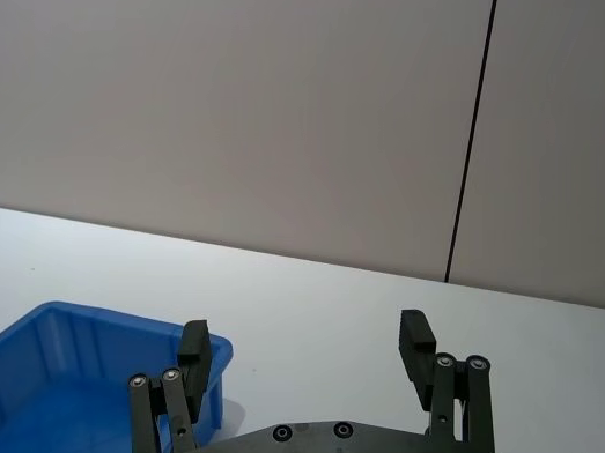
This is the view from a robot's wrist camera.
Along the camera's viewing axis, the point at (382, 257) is 23 inches out.
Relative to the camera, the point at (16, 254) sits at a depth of 23 inches.
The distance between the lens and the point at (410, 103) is 20 inches.
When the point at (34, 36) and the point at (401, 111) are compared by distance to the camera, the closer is the point at (401, 111).
